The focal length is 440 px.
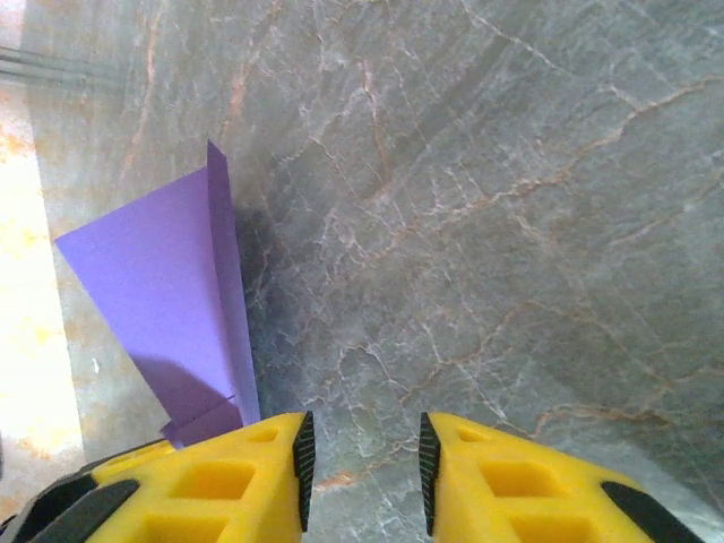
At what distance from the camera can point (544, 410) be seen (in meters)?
0.108

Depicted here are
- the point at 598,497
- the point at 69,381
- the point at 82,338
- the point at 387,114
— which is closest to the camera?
the point at 598,497

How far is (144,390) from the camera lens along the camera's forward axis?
35.0cm

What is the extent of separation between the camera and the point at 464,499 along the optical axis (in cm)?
6.0

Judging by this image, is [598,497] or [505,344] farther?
[505,344]

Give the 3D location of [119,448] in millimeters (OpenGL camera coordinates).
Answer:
(-246, -180, -436)

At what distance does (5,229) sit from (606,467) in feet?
2.541

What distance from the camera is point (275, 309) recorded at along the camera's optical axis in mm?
192

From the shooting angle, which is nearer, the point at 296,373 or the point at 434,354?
the point at 434,354

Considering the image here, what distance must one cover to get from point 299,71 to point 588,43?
0.342 feet

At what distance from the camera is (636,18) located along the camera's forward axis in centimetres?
8.5

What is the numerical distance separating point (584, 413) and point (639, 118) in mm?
65

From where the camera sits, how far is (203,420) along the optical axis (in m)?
0.180

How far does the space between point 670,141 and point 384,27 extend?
0.086 metres

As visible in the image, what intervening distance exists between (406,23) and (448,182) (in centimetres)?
4.8

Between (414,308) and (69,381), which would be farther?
(69,381)

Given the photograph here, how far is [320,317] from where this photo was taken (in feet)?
0.555

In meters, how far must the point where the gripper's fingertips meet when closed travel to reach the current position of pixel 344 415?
0.075

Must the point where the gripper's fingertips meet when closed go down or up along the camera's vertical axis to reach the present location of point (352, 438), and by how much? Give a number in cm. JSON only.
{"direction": "down", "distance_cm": 2.8}

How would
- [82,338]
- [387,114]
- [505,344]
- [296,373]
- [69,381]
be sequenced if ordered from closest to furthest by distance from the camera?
1. [505,344]
2. [387,114]
3. [296,373]
4. [82,338]
5. [69,381]

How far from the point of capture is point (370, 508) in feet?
0.525

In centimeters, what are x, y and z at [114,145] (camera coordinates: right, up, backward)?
(-19.5, 9.5, -33.9)

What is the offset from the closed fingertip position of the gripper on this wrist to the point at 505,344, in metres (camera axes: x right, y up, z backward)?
(0.035, 0.015, -0.020)

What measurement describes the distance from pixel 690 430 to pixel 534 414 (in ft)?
0.107

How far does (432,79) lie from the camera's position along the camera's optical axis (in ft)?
0.397

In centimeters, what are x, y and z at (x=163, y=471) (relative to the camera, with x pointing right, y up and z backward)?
(-3.1, -3.1, -6.7)

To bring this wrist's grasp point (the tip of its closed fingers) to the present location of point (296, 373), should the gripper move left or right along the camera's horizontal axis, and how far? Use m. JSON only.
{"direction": "left", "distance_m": 0.030}
